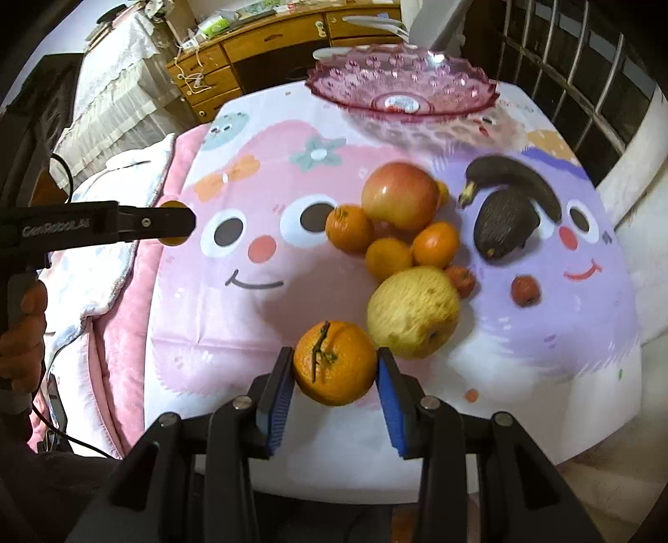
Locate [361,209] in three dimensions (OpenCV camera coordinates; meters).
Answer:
(0.024, -0.070, 0.220)

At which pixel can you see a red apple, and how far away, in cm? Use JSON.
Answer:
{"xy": [398, 196], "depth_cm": 18.3}

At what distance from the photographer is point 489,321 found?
0.20 metres

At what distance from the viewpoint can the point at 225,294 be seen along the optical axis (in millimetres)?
253

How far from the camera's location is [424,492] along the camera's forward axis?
1.81 inches

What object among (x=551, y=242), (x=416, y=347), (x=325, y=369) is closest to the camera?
(x=325, y=369)

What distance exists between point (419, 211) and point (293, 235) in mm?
133

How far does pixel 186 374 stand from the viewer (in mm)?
232

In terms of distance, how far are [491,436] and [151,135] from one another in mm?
1747

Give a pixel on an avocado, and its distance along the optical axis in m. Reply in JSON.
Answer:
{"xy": [503, 227], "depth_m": 0.182}

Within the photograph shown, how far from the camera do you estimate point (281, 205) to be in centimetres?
27.8

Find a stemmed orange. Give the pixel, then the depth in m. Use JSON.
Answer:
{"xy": [334, 361], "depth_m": 0.103}

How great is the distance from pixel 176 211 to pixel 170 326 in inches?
7.27

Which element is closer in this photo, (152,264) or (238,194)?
(238,194)

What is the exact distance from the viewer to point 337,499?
0.17 metres

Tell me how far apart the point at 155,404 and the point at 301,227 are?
273mm

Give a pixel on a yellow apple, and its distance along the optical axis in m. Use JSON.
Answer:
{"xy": [413, 313], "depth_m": 0.154}

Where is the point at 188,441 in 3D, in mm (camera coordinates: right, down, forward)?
(-48, 50, 62)

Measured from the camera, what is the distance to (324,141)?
305mm

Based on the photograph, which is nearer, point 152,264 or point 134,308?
point 134,308

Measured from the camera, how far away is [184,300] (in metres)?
0.26

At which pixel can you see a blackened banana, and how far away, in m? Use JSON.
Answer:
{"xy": [515, 178], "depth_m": 0.221}
